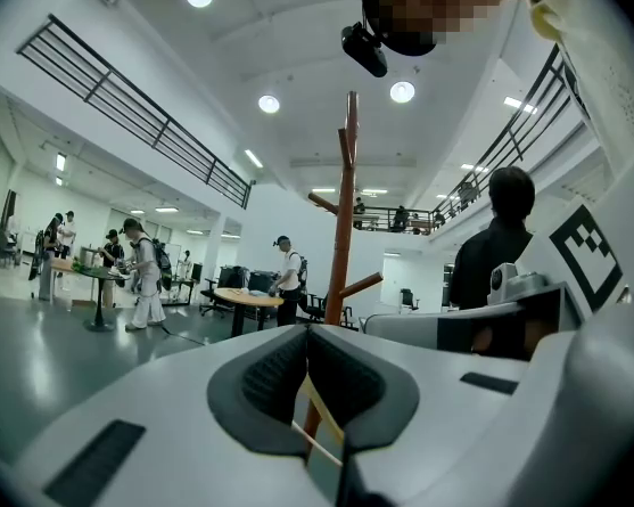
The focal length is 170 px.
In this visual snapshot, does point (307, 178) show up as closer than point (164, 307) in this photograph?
No

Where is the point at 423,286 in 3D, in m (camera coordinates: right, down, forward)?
(4.164, 1.321, 6.150)

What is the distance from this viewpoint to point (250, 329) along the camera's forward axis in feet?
9.945

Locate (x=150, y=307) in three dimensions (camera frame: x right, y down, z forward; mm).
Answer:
(-2682, 928, 2063)

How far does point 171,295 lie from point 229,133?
16.225ft

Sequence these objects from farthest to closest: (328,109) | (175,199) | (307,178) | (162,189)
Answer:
(307,178) > (328,109) > (175,199) > (162,189)

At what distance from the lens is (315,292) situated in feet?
13.877

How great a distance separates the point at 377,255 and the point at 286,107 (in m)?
4.951

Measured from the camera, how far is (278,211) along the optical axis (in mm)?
4795

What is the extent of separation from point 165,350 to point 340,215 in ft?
8.613

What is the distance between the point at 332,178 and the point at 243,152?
429.1 cm

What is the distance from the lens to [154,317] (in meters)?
2.098

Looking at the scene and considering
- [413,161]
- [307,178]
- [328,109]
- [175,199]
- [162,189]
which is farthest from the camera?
[307,178]

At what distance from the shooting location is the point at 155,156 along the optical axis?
2.106 meters

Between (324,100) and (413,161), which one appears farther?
(413,161)

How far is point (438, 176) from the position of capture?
211.92 inches

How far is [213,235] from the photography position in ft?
13.006

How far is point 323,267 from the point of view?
431.2 cm

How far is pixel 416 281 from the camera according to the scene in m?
6.234

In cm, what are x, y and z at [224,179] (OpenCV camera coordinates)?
(-277.3, -222.1, 450.1)

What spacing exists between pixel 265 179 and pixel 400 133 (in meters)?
6.317

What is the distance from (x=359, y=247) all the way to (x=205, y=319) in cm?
381.8
